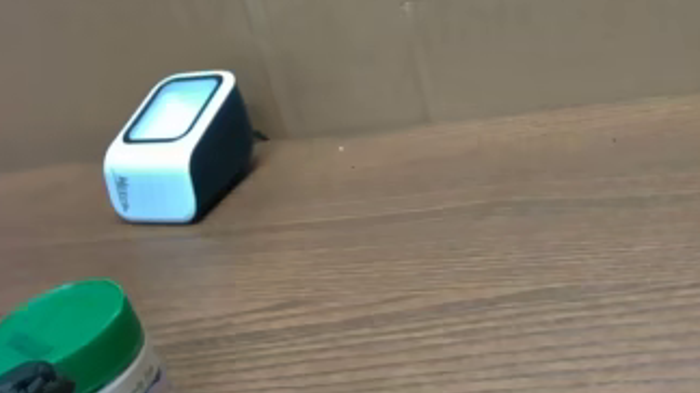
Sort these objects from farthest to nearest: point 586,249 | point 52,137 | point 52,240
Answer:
1. point 52,137
2. point 52,240
3. point 586,249

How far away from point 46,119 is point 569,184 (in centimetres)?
58.4

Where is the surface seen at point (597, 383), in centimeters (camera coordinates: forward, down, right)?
(33.0, 9.0, 11.9)

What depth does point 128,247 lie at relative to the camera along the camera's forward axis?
58.7 cm

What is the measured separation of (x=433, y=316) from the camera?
0.409m

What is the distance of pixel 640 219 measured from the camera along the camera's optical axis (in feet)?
1.415

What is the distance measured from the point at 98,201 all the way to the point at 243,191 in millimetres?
152

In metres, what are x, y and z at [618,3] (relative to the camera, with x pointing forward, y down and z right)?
(0.548, -0.160, 0.223)

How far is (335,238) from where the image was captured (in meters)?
0.514

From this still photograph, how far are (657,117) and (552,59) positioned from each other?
0.105 metres

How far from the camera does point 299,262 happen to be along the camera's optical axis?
19.60 inches

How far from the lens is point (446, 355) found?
0.377 m

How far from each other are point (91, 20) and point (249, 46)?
0.549 ft

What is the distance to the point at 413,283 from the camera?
1.448 ft

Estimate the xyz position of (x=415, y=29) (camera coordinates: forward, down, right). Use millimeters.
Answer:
(615, -150, 60)

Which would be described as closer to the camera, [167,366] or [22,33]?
[167,366]

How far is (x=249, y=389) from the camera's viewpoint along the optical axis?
0.398 meters

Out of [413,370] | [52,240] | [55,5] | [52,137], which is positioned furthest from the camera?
[52,137]

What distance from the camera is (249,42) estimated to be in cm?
67.4

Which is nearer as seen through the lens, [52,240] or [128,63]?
[52,240]

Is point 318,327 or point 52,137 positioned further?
point 52,137

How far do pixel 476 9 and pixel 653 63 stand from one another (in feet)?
0.521

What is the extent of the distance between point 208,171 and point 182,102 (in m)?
0.072
